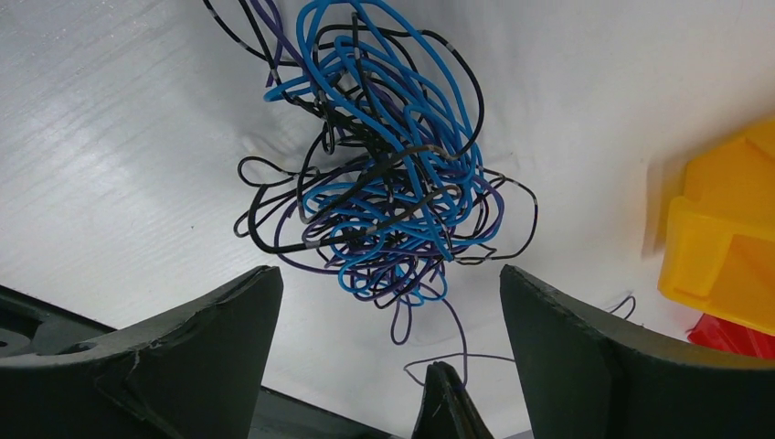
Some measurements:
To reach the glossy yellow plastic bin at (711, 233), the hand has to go right.
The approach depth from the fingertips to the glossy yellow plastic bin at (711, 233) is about 4.5 centimetres.
